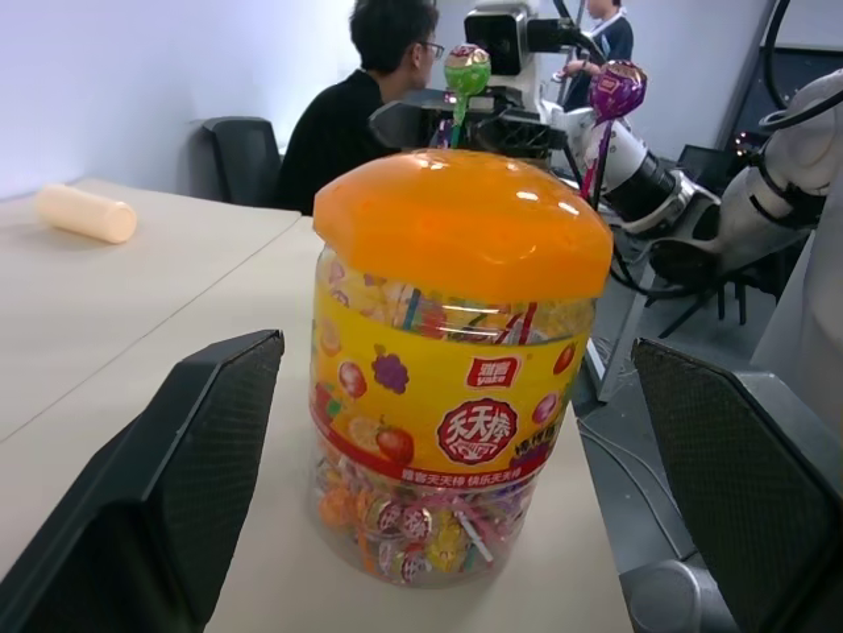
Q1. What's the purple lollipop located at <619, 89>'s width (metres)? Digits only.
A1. 0.029

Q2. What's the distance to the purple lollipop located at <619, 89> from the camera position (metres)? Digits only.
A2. 0.256

